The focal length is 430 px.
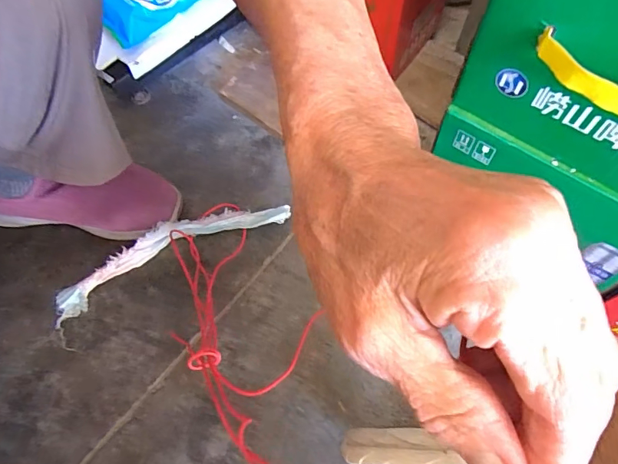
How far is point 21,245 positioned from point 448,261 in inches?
22.17

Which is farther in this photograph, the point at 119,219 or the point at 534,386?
the point at 119,219

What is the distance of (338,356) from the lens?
0.461 metres

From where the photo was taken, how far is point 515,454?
108 mm

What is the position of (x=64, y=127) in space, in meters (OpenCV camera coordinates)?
(-0.174, -0.074, 0.313)

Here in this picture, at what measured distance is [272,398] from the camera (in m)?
0.442

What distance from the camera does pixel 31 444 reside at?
429 mm

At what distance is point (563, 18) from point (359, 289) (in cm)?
24.5

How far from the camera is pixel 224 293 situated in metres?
0.494

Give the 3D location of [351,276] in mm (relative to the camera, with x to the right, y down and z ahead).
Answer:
(12, 12, 118)

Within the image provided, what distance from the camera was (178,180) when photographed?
1.852 feet

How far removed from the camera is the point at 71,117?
1.009ft

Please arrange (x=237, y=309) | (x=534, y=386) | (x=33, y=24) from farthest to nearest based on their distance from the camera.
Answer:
1. (x=237, y=309)
2. (x=33, y=24)
3. (x=534, y=386)

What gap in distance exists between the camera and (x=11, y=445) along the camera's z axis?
1.407 feet

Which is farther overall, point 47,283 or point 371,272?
point 47,283

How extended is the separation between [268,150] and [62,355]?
336 mm

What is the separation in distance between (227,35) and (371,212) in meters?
0.655

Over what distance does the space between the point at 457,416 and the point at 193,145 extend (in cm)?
54.5

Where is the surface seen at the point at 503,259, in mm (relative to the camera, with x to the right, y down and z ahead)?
(42, 6, 91)

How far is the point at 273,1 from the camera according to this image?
167mm

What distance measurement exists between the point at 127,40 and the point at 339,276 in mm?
538

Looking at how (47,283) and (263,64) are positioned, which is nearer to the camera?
(47,283)

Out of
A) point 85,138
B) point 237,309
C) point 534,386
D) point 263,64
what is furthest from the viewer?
point 263,64
